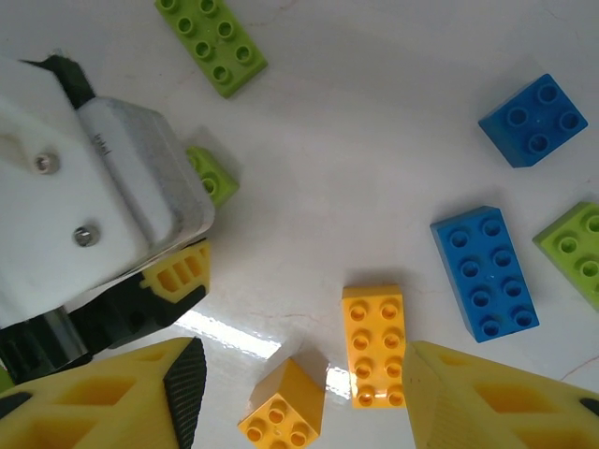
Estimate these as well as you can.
Is a small leftward camera yaw a good way to centre the blue brick at pixel (486, 273)?
no
If you stuck a marker halfway between the blue brick at pixel (486, 273) and the orange brick at pixel (374, 347), which side of the marker would the orange brick at pixel (374, 347) be on, left or right?
left
